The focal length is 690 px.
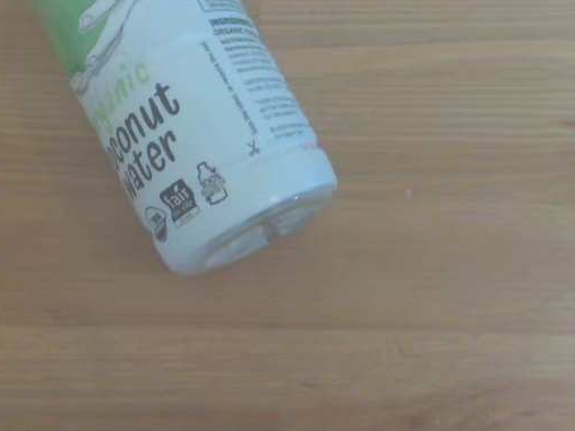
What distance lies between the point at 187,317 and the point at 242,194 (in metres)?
0.07

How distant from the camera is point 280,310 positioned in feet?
0.80

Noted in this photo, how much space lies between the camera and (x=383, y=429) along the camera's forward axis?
0.24m

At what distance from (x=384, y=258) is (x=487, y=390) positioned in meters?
0.06

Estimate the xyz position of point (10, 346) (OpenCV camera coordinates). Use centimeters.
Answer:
(-9.5, 4.5, 23.8)

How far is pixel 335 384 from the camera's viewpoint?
0.784 feet

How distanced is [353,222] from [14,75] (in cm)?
13.5

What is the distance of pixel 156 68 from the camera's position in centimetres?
19.8

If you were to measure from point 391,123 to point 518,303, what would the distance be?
3.02 inches

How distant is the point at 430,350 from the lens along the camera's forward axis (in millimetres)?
242

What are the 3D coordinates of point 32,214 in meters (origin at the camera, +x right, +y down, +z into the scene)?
(-0.091, 0.000, 0.245)

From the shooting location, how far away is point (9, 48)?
253 millimetres

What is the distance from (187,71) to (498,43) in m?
0.12

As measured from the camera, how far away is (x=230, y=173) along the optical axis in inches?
7.59

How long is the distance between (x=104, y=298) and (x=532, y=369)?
148 millimetres

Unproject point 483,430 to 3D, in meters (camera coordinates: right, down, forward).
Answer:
(0.065, 0.072, 0.238)

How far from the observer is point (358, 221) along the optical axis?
0.811ft

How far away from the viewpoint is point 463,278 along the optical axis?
246 millimetres
